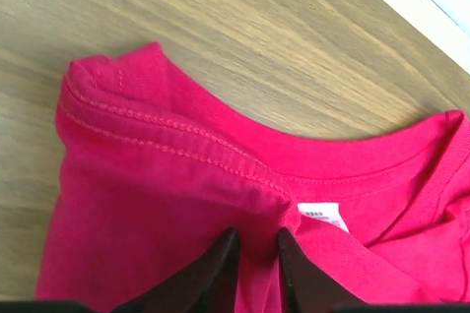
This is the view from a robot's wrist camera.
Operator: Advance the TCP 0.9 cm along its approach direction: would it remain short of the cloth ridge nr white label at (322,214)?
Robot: Yes.
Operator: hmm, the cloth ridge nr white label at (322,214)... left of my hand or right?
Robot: right
